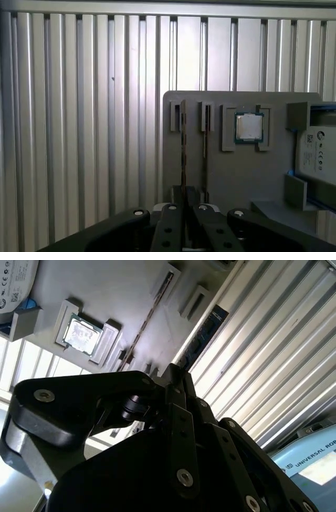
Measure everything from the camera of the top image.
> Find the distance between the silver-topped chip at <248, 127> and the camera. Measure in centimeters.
25.3cm
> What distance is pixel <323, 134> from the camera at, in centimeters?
22.0cm
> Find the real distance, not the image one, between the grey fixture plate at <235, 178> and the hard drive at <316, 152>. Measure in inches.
3.8in
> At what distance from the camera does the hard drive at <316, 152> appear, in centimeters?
22.9cm
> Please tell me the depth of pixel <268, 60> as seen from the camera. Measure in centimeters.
26.6cm
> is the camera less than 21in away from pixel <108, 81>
Yes
